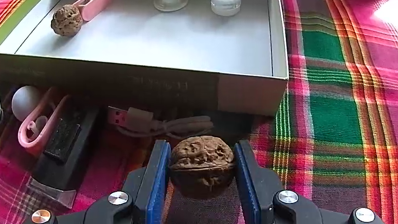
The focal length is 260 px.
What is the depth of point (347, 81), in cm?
17.5
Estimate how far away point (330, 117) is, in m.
0.157
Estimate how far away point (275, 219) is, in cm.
7.2
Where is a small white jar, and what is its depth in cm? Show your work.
Position in the image: (225, 1)
Edge pixels: (210, 1), (241, 1)
Size in the image = 241 − 210 = 31 px
True size ≈ 2.7 cm
Depth = focal length × true size / size in the image = 260 × 2.7 / 31 = 22.6 cm
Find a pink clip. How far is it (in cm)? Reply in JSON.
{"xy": [96, 2], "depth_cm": 23.3}
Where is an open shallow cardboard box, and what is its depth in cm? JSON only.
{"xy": [279, 19], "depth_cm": 17.5}
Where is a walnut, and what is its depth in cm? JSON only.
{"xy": [202, 170], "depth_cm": 10.2}
